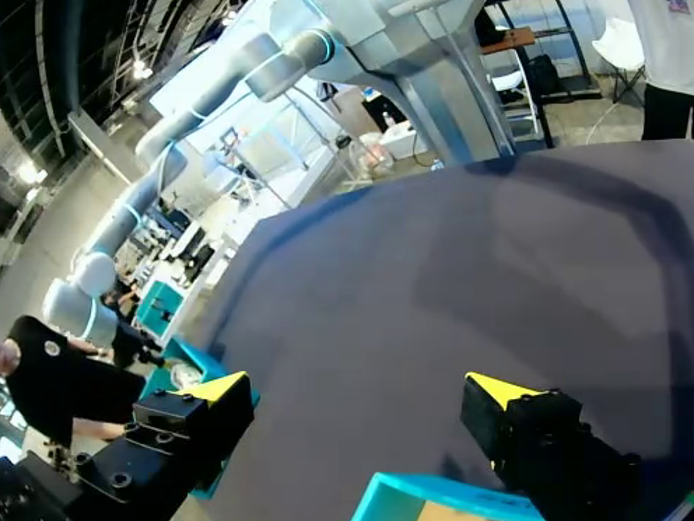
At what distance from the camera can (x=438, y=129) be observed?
91.0cm

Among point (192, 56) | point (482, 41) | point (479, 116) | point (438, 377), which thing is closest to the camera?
point (438, 377)

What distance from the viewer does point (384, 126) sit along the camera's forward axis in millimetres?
2668

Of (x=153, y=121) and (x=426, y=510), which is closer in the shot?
(x=426, y=510)

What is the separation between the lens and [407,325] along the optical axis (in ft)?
1.557

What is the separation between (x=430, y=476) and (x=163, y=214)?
5.434m

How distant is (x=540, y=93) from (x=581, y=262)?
2.406 metres

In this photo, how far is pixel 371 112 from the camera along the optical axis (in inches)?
102.13

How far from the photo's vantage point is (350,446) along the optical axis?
0.387 metres

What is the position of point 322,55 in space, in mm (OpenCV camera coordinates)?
(-76, -588, 700)

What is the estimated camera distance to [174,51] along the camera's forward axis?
3.732m

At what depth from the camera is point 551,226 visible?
0.408 meters

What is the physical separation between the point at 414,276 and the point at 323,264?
0.284 m

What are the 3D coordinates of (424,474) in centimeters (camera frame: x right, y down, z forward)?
(9.7, 27.3, 29.7)

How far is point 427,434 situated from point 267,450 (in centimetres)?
31.7

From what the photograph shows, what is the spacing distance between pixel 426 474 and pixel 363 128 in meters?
3.300

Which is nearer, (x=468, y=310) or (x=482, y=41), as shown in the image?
(x=468, y=310)

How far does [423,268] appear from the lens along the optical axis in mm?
536

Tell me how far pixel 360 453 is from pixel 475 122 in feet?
3.220

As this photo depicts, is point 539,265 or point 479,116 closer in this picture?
point 539,265

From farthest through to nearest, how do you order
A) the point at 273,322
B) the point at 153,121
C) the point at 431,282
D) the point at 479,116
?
the point at 153,121 > the point at 479,116 > the point at 273,322 > the point at 431,282

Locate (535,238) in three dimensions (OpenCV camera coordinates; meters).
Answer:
(0.309, -0.037, 0.416)

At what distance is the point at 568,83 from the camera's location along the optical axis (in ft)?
5.517
